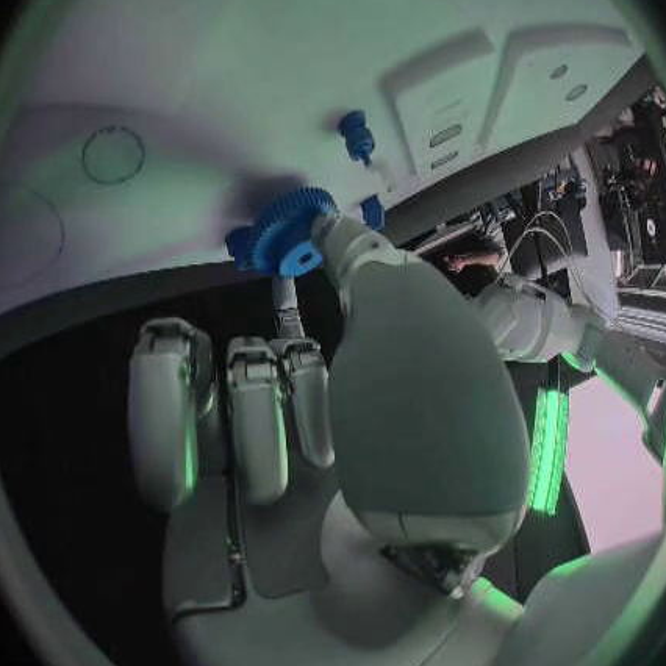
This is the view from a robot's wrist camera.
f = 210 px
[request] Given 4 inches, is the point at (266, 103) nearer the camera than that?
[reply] yes
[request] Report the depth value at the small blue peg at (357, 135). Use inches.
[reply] The small blue peg at (357, 135) sits about 3.3 inches away.
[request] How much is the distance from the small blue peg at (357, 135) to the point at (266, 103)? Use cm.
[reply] About 4.4 centimetres, straight-line.
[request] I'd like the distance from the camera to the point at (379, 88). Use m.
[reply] Roughly 0.067 metres from the viewpoint.
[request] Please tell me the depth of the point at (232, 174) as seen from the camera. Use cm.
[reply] I'd estimate 8.7 centimetres.
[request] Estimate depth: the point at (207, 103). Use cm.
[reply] Around 4.7 centimetres.
